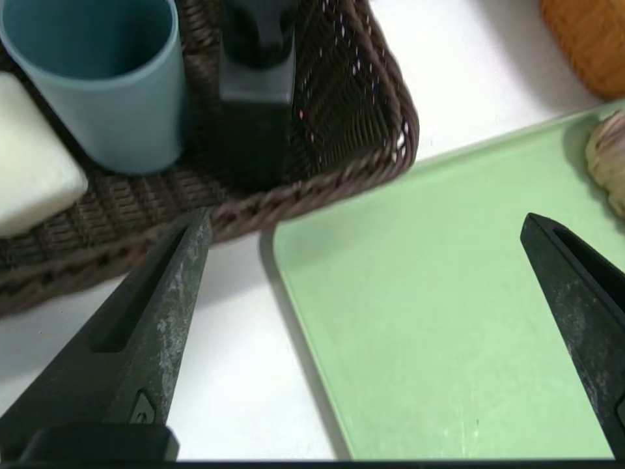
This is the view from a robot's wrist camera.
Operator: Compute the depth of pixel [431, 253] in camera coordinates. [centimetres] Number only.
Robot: 30.7
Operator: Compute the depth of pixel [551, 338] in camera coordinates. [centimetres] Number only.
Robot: 29.8
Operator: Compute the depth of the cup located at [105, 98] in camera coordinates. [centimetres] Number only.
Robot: 18.7
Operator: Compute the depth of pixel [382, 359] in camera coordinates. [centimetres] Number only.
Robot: 27.8
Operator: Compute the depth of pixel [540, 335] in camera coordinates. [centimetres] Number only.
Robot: 29.7
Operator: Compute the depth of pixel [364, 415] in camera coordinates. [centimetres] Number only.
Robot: 26.6
